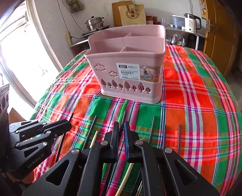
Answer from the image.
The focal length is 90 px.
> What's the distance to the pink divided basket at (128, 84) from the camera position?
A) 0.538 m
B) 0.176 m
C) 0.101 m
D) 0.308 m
B)
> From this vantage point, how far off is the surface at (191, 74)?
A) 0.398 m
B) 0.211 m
B)
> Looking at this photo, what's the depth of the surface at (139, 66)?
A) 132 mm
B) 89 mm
A)
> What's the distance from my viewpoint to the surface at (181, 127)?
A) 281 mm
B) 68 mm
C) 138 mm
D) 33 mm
C)
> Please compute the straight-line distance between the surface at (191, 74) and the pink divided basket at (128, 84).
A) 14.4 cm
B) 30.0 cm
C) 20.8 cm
C)
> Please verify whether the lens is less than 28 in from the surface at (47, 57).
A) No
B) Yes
A)
